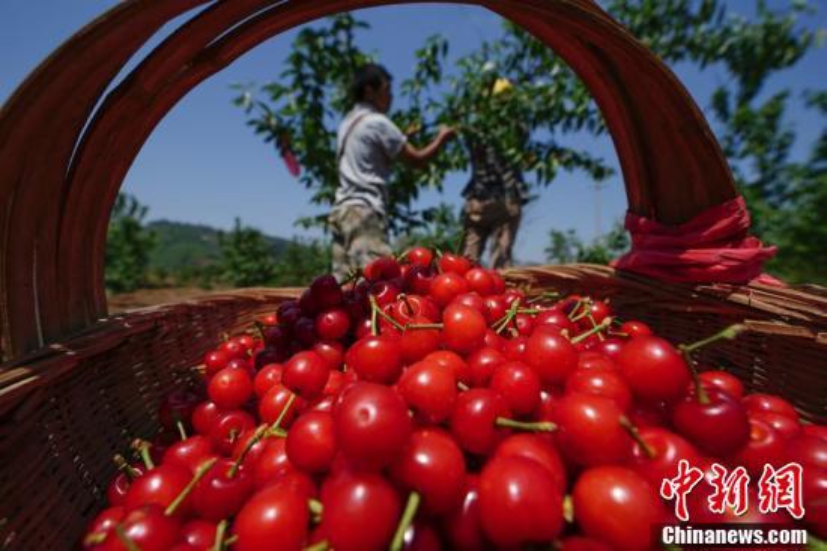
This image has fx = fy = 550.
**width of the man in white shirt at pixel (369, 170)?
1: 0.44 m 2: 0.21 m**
1

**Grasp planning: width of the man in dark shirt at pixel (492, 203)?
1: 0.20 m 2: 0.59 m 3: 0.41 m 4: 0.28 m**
3

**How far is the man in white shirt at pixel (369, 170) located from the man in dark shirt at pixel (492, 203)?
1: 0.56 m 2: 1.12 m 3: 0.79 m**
2

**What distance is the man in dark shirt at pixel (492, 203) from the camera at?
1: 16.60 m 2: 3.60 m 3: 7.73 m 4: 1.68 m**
2

